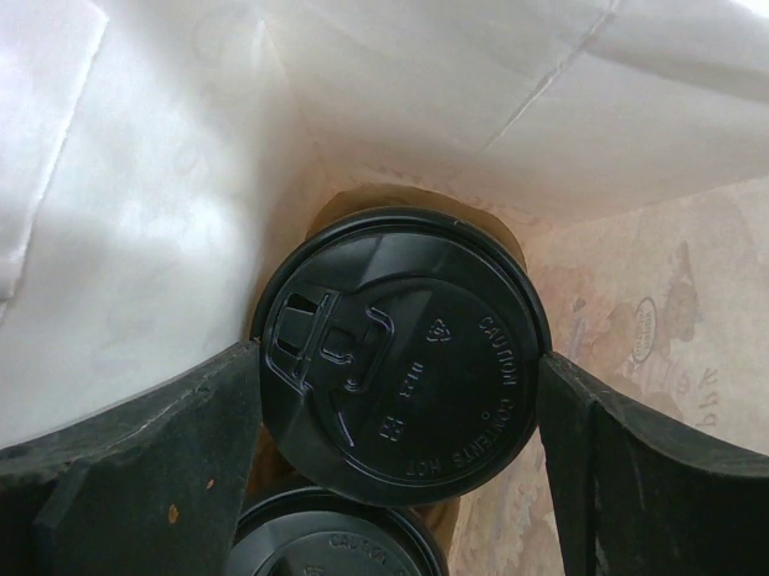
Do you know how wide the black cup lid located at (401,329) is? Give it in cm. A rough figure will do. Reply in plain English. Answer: It's about 8 centimetres across.
